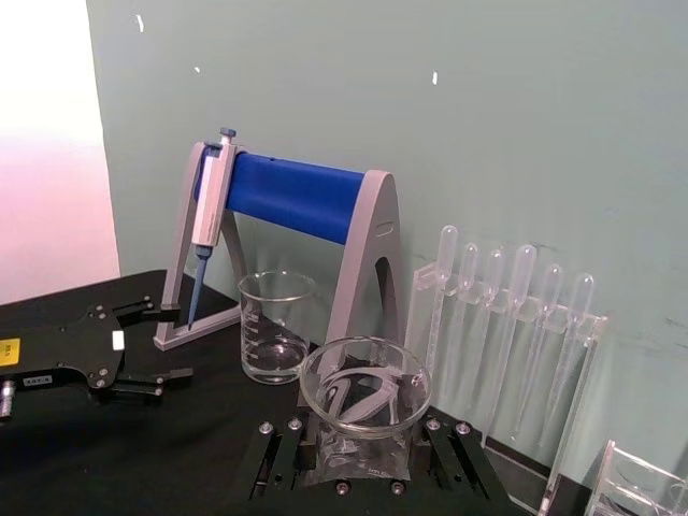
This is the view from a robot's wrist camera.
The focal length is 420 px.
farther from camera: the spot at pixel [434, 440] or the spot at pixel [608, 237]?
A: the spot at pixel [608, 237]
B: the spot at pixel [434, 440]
A

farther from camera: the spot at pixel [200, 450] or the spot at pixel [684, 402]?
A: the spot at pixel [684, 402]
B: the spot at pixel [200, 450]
B

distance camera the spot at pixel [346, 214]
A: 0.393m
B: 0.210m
A

